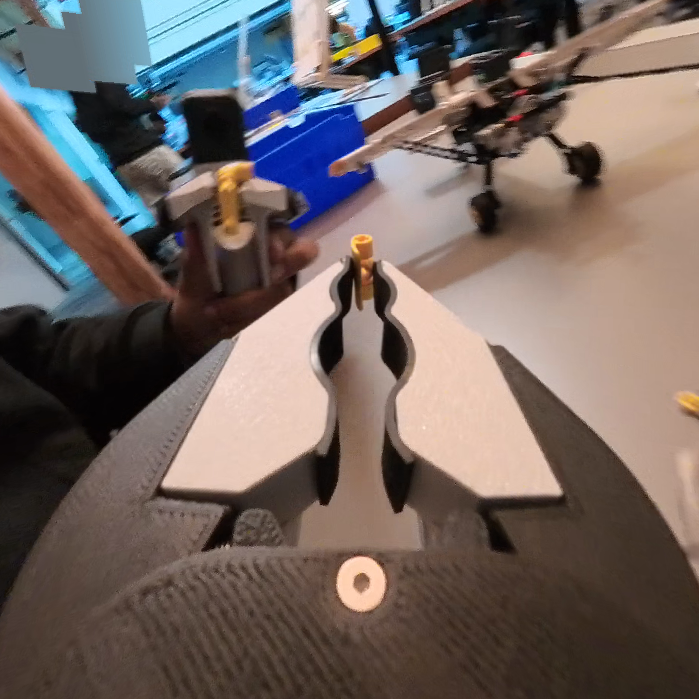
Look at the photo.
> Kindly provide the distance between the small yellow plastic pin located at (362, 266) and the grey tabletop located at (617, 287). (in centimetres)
17.2
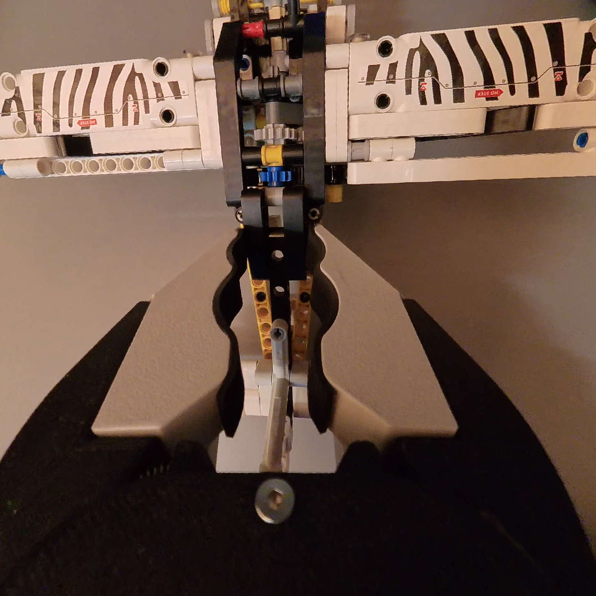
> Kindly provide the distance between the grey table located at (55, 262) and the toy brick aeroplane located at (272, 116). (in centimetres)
19.7
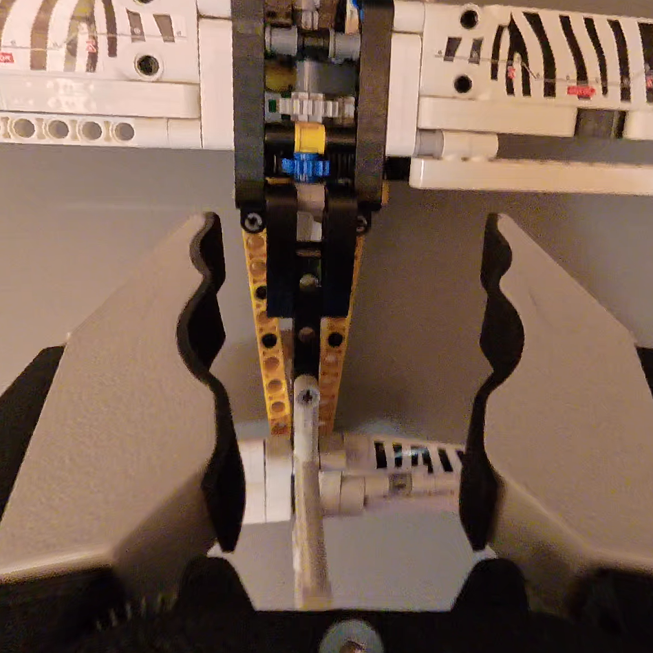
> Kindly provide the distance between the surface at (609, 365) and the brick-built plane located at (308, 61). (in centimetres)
10.5
